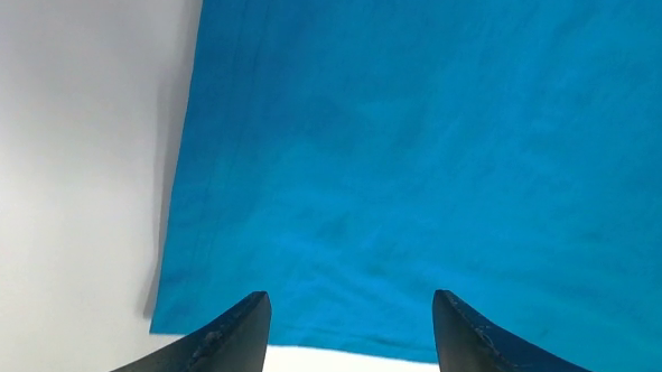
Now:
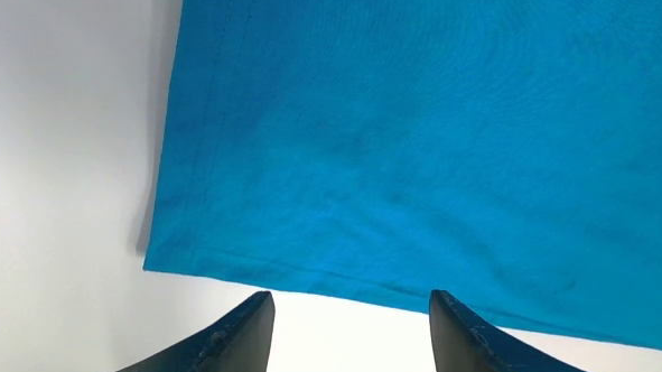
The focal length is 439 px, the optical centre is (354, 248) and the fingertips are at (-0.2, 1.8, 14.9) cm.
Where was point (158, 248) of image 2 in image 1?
[163, 314]
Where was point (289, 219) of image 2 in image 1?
[280, 288]
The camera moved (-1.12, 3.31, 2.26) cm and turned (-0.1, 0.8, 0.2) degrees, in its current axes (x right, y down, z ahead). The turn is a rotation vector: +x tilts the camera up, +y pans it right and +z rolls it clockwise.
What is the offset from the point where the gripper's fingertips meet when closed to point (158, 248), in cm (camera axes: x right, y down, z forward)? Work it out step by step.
Match in image 1: (163, 314)
Lens distortion: small
Without the rotation = (163, 314) rotated by (0.1, -0.8, -0.2) degrees = (156, 314)
Disparity in y = 314 - 248 = 66 px
Pixels from centre = 314 - 248 = 66 px
Depth = (focal length * move down - pixels from centre * move ahead) / disparity = (439 * 3.31 - 66 * 2.26) / 66 = (1453.09 - 149.16) / 66 = 1303.93 / 66 = 19.8 cm
Right of the camera = (x - centre x) * depth / focal length = (158 - 354) * 19.8 / 439 = -8.8 cm
Down from the camera = (y - centre y) * depth / focal length = (248 - 248) * 19.8 / 439 = 0.0 cm
From the fingertips = (right, down, depth) - fingertips = (-8.8, 0.0, 19.8) - (-0.2, 1.8, 14.9) = (-8.6, -1.8, 4.9) cm
Would closing now pinch that exact spot? no
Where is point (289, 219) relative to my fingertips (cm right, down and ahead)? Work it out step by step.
Match in image 1: (280, 288)
Lens distortion: small
Without the rotation = (280, 288) rotated by (0.1, -0.8, -0.2) degrees = (274, 288)
Disparity in y = 288 - 219 = 69 px
Pixels from centre = 288 - 248 = 40 px
Depth = (focal length * move down - pixels from centre * move ahead) / disparity = (439 * 3.31 - 40 * 2.26) / 69 = (1453.09 - 90.4) / 69 = 1362.69 / 69 = 19.7 cm
Right of the camera = (x - centre x) * depth / focal length = (289 - 354) * 19.7 / 439 = -2.9 cm
Down from the camera = (y - centre y) * depth / focal length = (219 - 248) * 19.7 / 439 = -1.3 cm
From the fingertips = (right, down, depth) - fingertips = (-2.9, -1.3, 19.7) - (-0.2, 1.8, 14.9) = (-2.7, -3.1, 4.8) cm
Would closing now pinch that exact spot? no
